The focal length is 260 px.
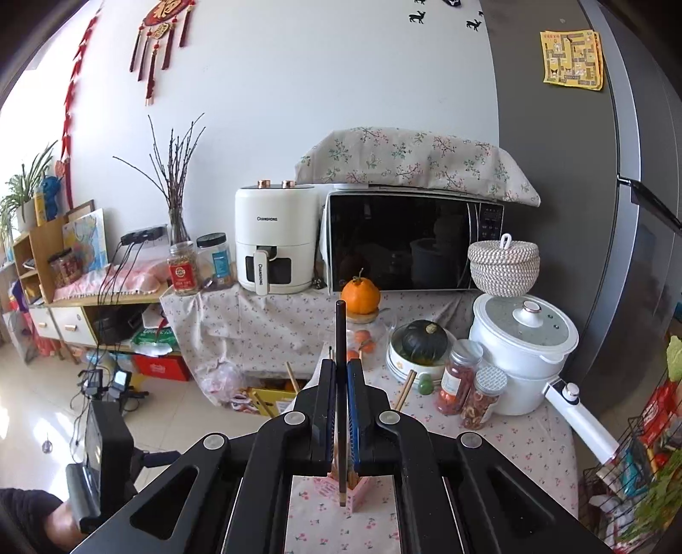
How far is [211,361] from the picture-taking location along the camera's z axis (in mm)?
778

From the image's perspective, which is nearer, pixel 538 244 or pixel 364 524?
pixel 364 524

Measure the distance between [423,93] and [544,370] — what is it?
35.29 inches

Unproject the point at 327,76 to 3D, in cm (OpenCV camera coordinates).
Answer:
(-5.4, -74.4, 63.7)

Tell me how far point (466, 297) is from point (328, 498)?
0.63 m

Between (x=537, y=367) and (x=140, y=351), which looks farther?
(x=140, y=351)

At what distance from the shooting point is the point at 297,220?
2.093ft

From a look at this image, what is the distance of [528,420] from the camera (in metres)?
0.39

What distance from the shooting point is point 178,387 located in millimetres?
874

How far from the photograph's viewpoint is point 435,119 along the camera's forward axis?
71.1cm

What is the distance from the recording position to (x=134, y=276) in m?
0.72

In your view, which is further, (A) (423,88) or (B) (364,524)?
(A) (423,88)

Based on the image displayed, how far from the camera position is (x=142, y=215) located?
2.685 feet

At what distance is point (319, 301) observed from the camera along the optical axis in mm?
703

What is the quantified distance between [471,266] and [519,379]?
0.886ft

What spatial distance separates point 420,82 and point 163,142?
37.92 inches

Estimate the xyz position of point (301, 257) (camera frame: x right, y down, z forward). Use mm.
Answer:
(-109, -114, 683)
